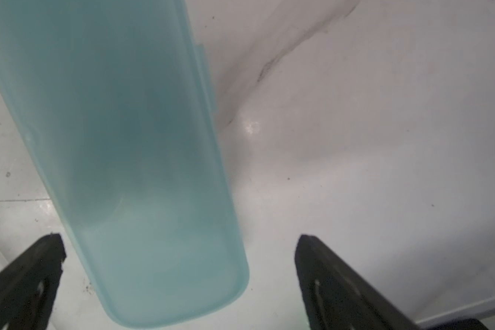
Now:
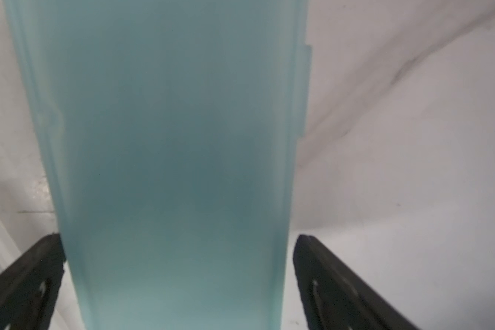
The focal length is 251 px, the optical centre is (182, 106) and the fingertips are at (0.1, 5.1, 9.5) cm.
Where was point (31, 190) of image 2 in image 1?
out of view
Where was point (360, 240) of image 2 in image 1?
[266, 205]
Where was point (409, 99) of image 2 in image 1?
[275, 91]
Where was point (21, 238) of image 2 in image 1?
out of view
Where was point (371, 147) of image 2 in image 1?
[254, 131]
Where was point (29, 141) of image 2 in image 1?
out of view
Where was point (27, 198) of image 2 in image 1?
out of view
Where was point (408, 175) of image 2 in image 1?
[289, 150]
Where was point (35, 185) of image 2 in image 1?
out of view
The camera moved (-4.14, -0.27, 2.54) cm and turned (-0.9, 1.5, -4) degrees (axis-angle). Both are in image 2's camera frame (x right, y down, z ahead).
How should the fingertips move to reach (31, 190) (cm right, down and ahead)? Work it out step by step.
Match in image 1: out of view, so can't triangulate
Estimated depth ≈ 9.1 cm
Right of the camera ≈ -5.5 cm
Down from the camera ≈ 2.8 cm
From the fingertips = (right, down, depth) - fingertips = (-5.5, 2.8, 9.1) - (0.1, 5.1, 9.5) = (-5.6, -2.3, -0.4) cm
Is that point where the fingertips would close? no
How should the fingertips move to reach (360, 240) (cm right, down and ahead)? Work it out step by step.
Match in image 1: (266, 205)
Lens distortion: small
Corrected for the turn = (266, 205) rotated by (0.9, -1.5, 4) degrees = (251, 205)
Shift in x = 251 - 360 = -109 px
Pixels from centre = 251 - 182 = 69 px
Depth = (focal length × move right - pixels from centre × move ahead) / shift = (251 × (-4.14) - 69 × 2.54) / (-109) = (-1039.14 - 175.26) / (-109) = -1214.4 / (-109) = 11.1 cm
Right of the camera ≈ 7.9 cm
Down from the camera ≈ 5.5 cm
From the fingertips = (right, down, depth) - fingertips = (7.9, 5.5, 11.1) - (0.1, 5.1, 9.5) = (7.8, 0.4, 1.6) cm
Is that point where the fingertips would close? no
